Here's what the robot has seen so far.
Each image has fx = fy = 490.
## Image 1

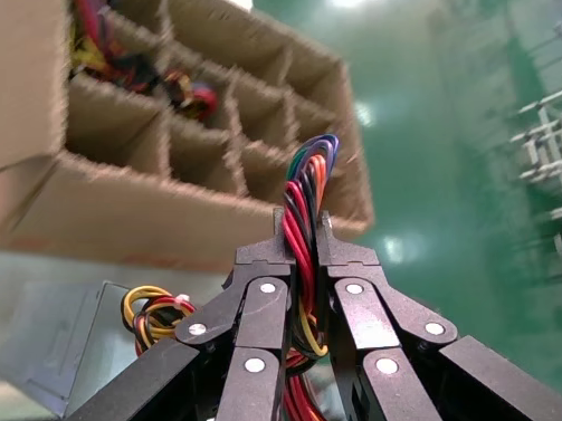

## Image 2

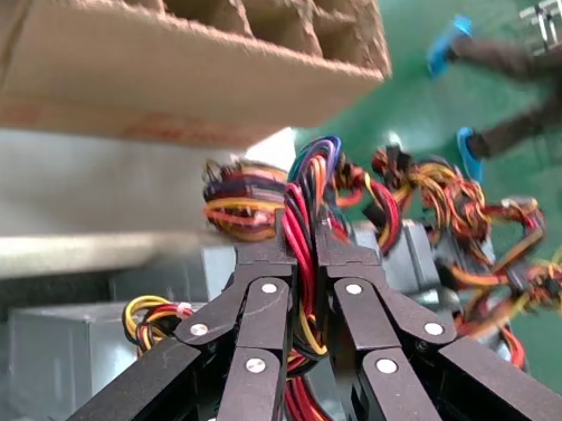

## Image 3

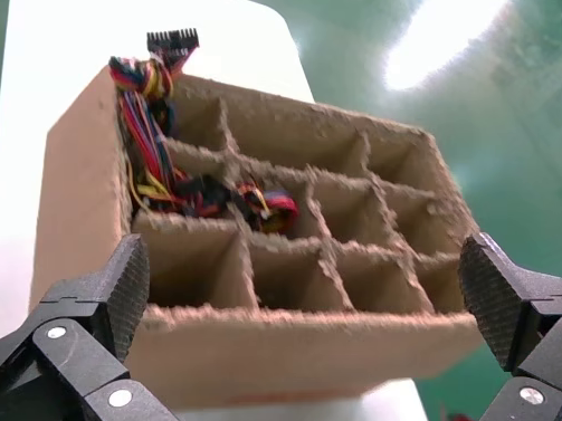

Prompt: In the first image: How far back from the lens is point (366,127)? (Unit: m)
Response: 2.7 m or so.

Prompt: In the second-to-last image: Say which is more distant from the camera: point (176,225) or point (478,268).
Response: Point (176,225) is the more distant one.

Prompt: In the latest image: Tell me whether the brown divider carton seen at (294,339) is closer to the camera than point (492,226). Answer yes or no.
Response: Yes

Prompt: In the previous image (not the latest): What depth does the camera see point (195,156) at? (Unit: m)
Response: 0.7 m.

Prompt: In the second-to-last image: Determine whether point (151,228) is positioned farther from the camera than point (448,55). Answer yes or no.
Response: No

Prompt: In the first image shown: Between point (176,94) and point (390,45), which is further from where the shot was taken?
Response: Point (390,45) is more distant.

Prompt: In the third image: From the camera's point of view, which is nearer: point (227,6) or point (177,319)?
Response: That's point (177,319).

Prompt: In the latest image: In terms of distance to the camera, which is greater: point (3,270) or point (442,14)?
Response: Point (442,14) is further.

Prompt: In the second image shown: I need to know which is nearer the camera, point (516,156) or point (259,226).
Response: It looks like point (259,226) is nearer.

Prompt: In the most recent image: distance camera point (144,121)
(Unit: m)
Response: 0.4 m or so.

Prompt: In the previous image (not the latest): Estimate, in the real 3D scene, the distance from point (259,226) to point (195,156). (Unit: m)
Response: About 0.3 m, straight-line.

